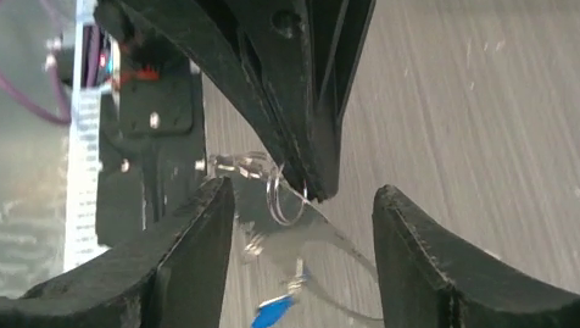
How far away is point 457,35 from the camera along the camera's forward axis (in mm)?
580

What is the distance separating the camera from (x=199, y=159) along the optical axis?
0.515 metres

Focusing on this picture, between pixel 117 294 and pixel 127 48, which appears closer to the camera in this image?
pixel 117 294

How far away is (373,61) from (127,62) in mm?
256

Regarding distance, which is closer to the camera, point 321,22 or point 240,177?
point 321,22

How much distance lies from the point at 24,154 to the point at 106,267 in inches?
18.69

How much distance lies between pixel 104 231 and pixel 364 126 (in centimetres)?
26.8

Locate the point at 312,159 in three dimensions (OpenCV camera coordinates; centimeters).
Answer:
(0.8, -0.2, 17.7)

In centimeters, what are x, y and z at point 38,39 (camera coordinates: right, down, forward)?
(-26.1, -13.0, 54.9)

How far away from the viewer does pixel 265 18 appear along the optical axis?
0.443ft

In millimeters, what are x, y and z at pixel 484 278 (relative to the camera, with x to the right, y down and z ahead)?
(29, 17, 79)

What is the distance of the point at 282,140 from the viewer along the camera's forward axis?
17.4cm

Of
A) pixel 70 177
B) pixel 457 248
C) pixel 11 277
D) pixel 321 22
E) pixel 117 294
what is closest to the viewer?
pixel 117 294

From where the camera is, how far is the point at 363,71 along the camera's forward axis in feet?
1.828

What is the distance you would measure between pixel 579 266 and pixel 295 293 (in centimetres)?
27.4

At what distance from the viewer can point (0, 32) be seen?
1.803 feet

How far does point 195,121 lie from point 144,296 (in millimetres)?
461

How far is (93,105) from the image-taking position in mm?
526

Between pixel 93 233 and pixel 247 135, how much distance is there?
0.168 meters

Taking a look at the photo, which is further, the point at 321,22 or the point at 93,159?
the point at 93,159

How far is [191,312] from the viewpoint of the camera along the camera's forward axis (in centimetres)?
9.9

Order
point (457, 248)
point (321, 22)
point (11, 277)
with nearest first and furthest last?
point (457, 248) → point (321, 22) → point (11, 277)

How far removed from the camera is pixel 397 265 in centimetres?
10.4
